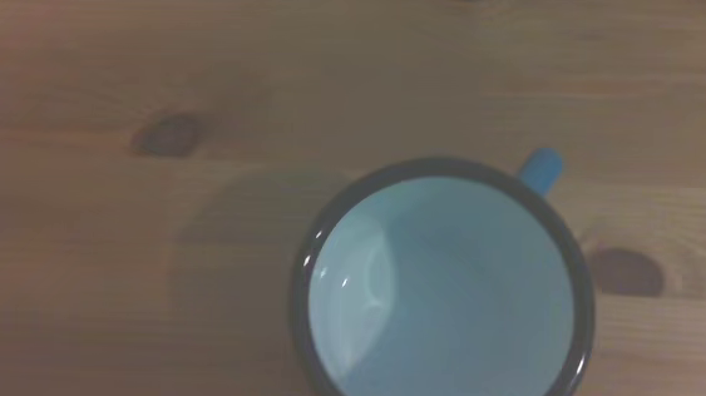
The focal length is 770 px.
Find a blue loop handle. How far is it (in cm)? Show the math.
Location: (542, 171)
Endpoints: (528, 158), (557, 180)
Size in pixels = sqrt((557 - 528)**2 + (180 - 158)**2) = 36 px
Actual size ~ 1.5 cm
Distance from the camera = focal length * actual size / size in pixels = 770 * 1.5 / 36 = 32.1 cm
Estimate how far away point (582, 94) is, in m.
0.33
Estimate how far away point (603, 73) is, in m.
0.33
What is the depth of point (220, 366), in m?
0.30
